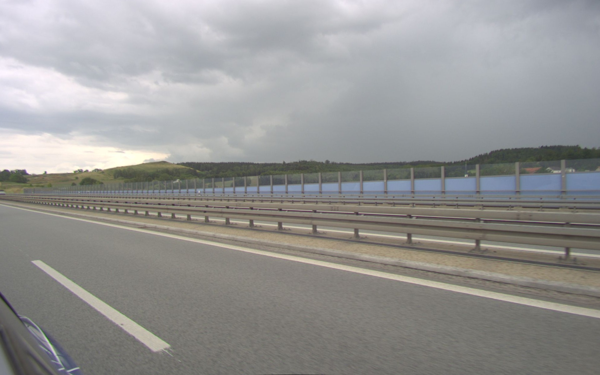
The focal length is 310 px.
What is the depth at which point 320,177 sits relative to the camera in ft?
87.9

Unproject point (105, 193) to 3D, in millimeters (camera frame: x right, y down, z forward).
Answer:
(-37407, 1284, 61556)

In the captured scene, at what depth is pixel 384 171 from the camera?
75.1 feet

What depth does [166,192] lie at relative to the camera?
147 ft

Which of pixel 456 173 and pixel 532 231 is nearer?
pixel 532 231

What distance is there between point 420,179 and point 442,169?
5.17 ft

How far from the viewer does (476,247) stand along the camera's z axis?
241 inches

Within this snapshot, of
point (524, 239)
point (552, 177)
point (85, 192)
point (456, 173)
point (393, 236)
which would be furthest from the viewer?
point (85, 192)

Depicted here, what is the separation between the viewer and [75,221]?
1570 centimetres

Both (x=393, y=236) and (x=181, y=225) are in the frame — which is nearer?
(x=393, y=236)

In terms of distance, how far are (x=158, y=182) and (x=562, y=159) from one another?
150ft

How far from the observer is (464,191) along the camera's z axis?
19.6 m

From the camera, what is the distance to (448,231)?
6078 mm

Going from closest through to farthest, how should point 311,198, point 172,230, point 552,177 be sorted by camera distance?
point 172,230 < point 552,177 < point 311,198

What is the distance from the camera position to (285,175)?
29.5m

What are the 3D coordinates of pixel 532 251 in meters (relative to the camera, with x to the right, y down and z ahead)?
(4.35, 1.16, 5.72)

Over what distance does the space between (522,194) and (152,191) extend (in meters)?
46.2

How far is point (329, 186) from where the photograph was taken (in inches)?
1038

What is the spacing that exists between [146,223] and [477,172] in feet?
60.6

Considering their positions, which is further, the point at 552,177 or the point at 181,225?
the point at 552,177

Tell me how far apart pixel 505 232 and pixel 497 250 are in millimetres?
675

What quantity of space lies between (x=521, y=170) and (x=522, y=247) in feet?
47.1

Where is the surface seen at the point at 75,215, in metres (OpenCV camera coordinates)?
(-13.77, 1.77, 19.54)
